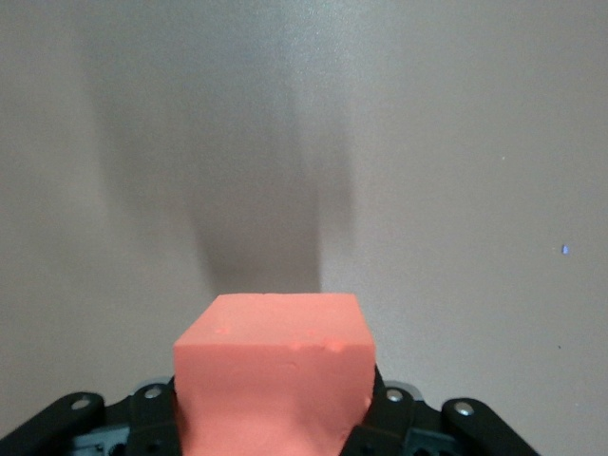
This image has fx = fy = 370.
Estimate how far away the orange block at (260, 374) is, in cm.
11.4
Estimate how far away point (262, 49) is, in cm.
21.3
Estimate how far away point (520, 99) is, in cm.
22.1
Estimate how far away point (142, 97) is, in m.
0.21
